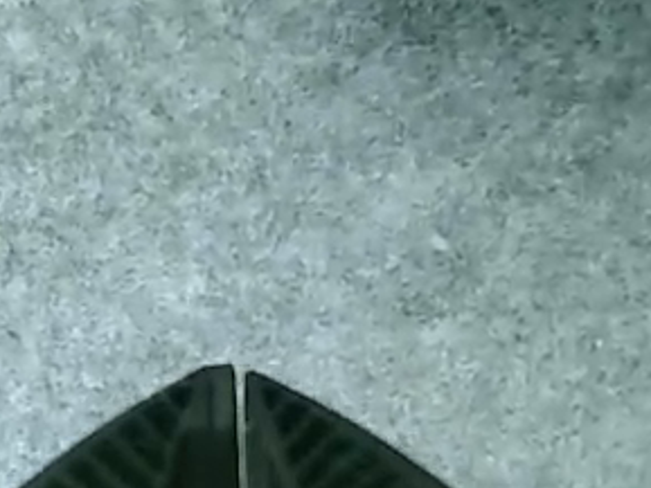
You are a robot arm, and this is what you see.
Say how far the spot at pixel (246, 133) is from the spot at pixel (280, 163). Use centimetres.
About 0.8 cm.
Checking: how far is the spot at pixel (492, 423) from my camera right now? Use centimetres.
About 20.3 cm.
How long would a straight line from the spot at pixel (84, 329) to the spot at pixel (12, 480) be? Use centimetres.
About 4.0 cm.
Work out how far the spot at pixel (280, 163) is from the camera's viewpoint. Use centimetres.
About 19.3 cm.
Could you estimate how far the spot at pixel (84, 329) is from the camera? Use centimetres.
About 20.7 cm.
How far does the spot at pixel (311, 369) sit from the spot at pixel (393, 259)? Use centimetres.
About 2.9 cm.
